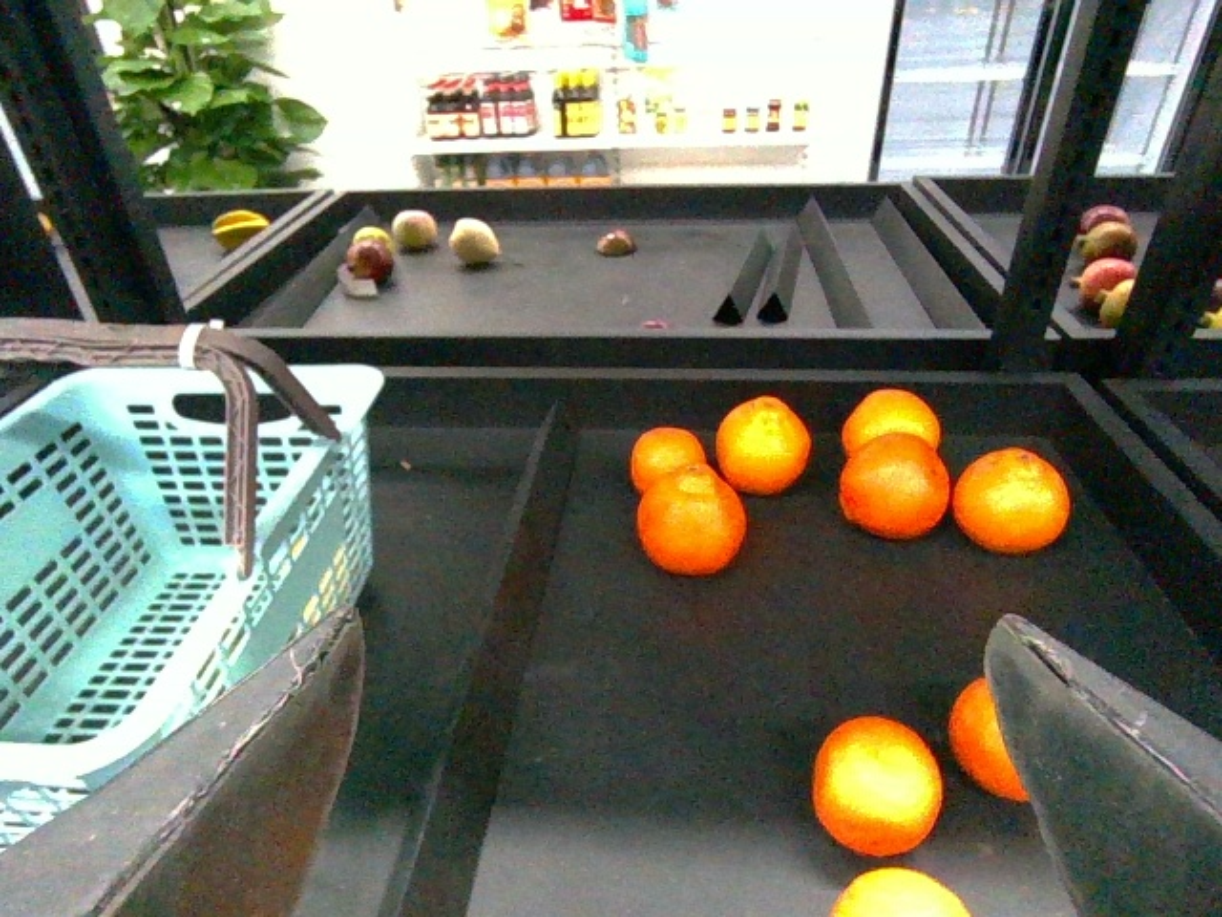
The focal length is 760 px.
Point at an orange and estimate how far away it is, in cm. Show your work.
Pixel: (766, 444)
Opposite edges: (728, 413), (795, 481)
Size in the image = √((795 - 728)² + (481 - 413)²) = 95 px
Physical size ≈ 10.1 cm
Distance from the camera = focal length × physical size / size in the image = 760 × 10.1 / 95 = 80.8 cm
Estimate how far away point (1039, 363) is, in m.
0.880
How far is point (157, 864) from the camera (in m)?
0.062
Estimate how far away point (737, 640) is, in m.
0.642
